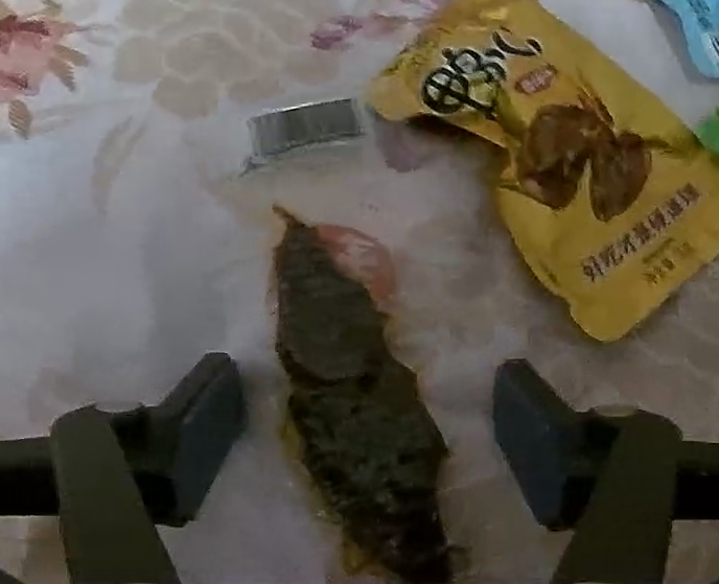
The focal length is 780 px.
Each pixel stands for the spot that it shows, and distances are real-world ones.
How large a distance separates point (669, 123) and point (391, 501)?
12.2 centimetres

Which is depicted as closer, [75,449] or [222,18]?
[75,449]

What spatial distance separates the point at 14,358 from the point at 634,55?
0.595 ft

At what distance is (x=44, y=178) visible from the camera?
186 millimetres

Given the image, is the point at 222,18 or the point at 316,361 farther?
the point at 222,18

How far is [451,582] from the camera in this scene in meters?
0.142

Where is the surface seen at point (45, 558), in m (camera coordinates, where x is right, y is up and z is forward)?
(-0.060, -0.053, 0.136)

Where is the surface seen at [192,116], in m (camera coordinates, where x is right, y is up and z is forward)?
(-0.044, 0.045, 0.198)

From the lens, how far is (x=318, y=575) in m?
0.139

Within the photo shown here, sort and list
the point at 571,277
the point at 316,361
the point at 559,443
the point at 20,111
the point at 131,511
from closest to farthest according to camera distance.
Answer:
the point at 131,511, the point at 559,443, the point at 316,361, the point at 571,277, the point at 20,111

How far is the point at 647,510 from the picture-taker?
0.078 m

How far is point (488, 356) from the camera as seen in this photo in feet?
0.554

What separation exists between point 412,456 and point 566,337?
5.1 centimetres

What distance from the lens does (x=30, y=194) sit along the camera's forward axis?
0.183 m

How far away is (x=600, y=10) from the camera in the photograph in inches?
8.39

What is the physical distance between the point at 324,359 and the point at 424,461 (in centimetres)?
2.8

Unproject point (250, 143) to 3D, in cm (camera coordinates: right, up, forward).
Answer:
(-2.8, 3.7, 19.4)

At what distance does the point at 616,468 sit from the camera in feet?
0.290

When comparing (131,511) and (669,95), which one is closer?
(131,511)

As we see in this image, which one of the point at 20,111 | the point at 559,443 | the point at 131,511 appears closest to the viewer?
the point at 131,511

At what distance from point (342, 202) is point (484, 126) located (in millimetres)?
40

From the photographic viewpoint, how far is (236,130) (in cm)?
19.6
